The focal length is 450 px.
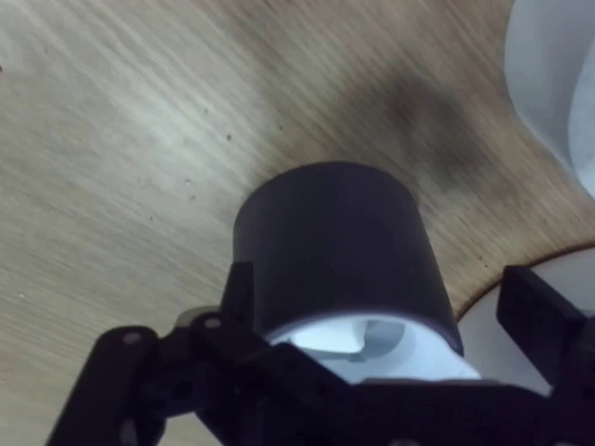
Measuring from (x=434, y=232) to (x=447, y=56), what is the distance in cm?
9.5

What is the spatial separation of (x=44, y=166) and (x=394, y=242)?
0.153 metres

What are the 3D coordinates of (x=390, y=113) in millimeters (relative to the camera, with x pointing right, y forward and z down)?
(39, 192, -46)

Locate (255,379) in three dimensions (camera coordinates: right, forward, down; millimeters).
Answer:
(-8, 90, 31)

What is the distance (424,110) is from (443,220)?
66 mm

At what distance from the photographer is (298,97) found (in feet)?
0.603

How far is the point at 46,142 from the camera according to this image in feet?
0.625

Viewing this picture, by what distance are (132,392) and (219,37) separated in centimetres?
12.7

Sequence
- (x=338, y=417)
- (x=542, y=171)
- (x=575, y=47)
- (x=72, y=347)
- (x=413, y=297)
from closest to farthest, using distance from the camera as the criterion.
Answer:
(x=338, y=417), (x=575, y=47), (x=413, y=297), (x=542, y=171), (x=72, y=347)

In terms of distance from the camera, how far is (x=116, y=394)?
88 mm

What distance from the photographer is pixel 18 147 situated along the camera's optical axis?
0.627 feet

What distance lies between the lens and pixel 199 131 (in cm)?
19.1

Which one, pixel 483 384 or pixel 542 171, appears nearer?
pixel 483 384

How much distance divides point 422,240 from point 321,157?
0.057m

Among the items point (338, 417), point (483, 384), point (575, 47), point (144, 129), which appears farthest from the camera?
point (144, 129)

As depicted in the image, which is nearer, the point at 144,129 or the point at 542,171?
the point at 144,129

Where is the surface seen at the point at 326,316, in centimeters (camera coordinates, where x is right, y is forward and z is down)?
(1.0, 15.6, 3.2)

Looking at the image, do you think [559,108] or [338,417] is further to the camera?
[559,108]

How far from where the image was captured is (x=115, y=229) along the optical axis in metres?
0.224

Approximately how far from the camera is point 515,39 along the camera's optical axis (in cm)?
16.4

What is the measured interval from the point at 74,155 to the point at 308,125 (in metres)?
0.101

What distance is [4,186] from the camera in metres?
0.204

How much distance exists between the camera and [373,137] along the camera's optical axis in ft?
0.651
